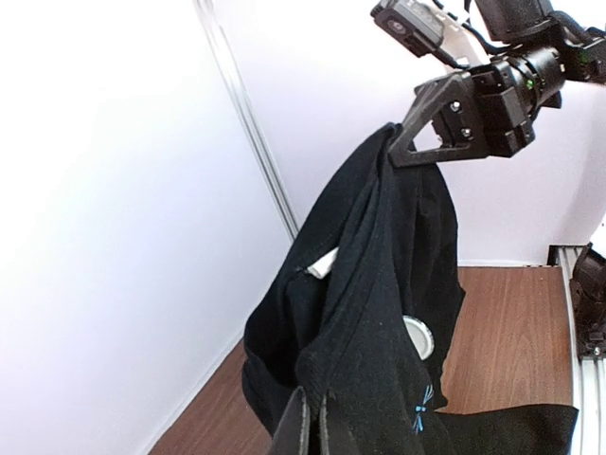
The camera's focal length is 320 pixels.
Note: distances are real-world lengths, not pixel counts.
(1) What's the straight distance from point (354, 89) over to point (499, 191)? Roughly is fine. Write numbers in words.
Solution: thirty-nine centimetres
(2) Let me know the depth of point (360, 199). Roughly is fine. Write numbers in words.
Solution: fifteen centimetres
(3) In this picture, how far from the camera is point (121, 340)? Roughly is fine. Write numbers in words.
Solution: fifty-three centimetres
(4) Answer this for the image: point (88, 348) closer to the camera than point (499, 191)? True or false?
Solution: true
(5) Tell me the distance from the camera to point (354, 89). Roughly is fine. Write numbers in words.
Solution: sixty-four centimetres
(6) Is point (336, 84) further back in the scene than point (59, 176)? True or false?
Solution: true
(7) What distance separates point (336, 84) from point (88, 348)? Roughly is fine. Write numbers in words.
Solution: seventy-four centimetres
